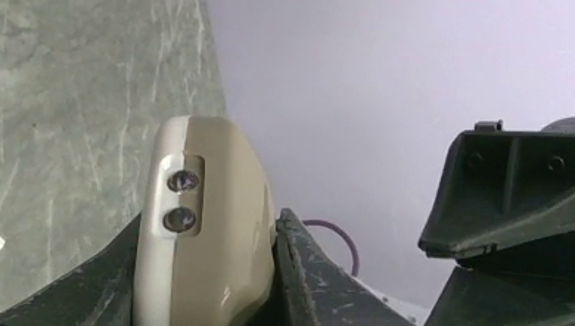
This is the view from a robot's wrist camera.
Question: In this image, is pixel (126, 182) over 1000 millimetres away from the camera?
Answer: Nope

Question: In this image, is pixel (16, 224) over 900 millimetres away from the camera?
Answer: Nope

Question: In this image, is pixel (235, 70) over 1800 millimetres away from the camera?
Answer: Nope

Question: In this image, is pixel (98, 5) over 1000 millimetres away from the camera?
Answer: Nope

